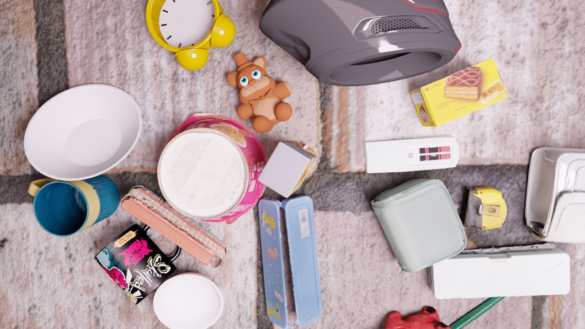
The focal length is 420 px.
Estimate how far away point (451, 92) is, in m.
0.583
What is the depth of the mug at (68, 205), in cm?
65.5
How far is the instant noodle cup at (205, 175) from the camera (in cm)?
65.2
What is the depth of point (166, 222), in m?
0.647
